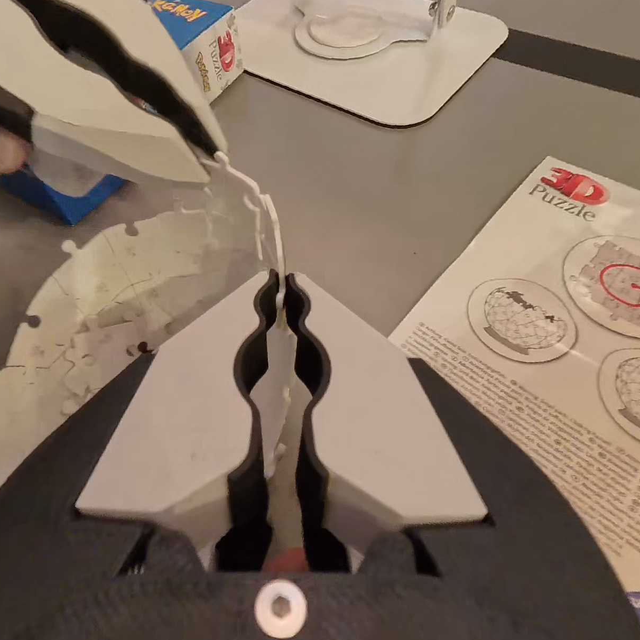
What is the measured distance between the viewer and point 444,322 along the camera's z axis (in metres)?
0.224

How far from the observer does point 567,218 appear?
0.848 feet

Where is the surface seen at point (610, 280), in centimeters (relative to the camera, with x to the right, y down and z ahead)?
(14.9, -2.0, 23.7)

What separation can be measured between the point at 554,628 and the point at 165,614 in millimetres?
47

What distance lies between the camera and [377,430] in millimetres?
79

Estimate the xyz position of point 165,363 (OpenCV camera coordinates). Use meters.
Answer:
(-0.034, 0.010, 0.089)

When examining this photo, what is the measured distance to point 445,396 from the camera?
0.088 meters

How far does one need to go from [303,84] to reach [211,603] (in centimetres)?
35.3

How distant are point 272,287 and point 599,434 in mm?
162

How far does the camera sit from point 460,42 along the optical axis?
1.154 ft

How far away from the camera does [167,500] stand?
0.208 ft

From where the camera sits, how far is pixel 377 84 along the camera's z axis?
0.326 meters

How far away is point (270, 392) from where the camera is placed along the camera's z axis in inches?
6.25

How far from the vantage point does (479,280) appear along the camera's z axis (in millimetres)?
237

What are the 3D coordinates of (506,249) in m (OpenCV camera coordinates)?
(0.102, -0.039, 0.248)
